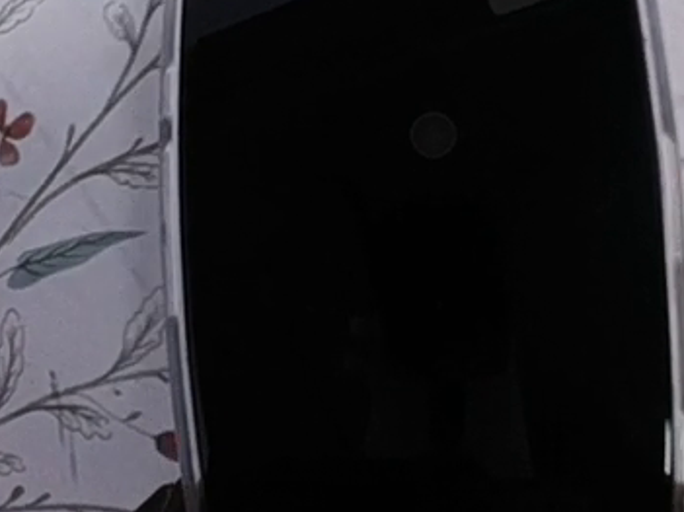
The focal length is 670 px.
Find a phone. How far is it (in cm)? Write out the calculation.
Pixel: (418, 230)
Endpoints: (173, 278), (668, 264)
Apparent size = √((668 - 173)² + (278 - 264)²) = 495 px
True size ≈ 7.6 cm
Depth = focal length × true size / apparent size = 670 × 7.6 / 495 = 10.3 cm
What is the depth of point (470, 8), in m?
0.104
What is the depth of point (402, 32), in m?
0.102
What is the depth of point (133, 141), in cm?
11.2
